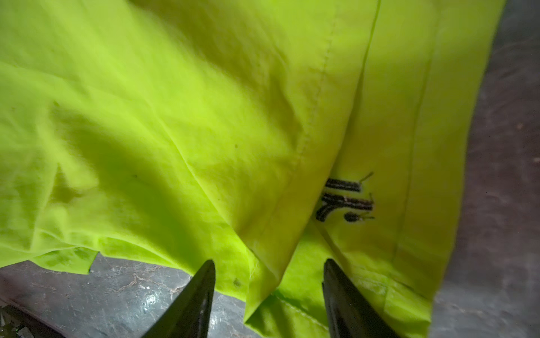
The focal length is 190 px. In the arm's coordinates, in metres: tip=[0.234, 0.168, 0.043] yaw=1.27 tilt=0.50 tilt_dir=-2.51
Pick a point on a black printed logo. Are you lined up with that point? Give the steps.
Black printed logo: pixel (334, 201)
Spot straight below the gripper: (265, 270)
Error right in the image ≈ 0.029 m
Error up in the image ≈ 0.030 m
Image right, in the arm's axes = (cos(yaw), sin(yaw)) = (cos(1.27), sin(1.27)) = (0.296, 0.955)
Image up, in the arm's axes = (-sin(yaw), cos(yaw)) = (-0.955, 0.296)
Move = error right × image right + error up × image up = 0.029 × (0.296, 0.955) + 0.030 × (-0.955, 0.296) = (-0.020, 0.037) m
Goal = tip + move = (0.234, 0.168) + (-0.020, 0.037) = (0.214, 0.205) m
Distance to move = √((-0.020)² + 0.037²) = 0.042 m
Lined up (within 0.02 m)? 0.042 ≥ 0.02, so no
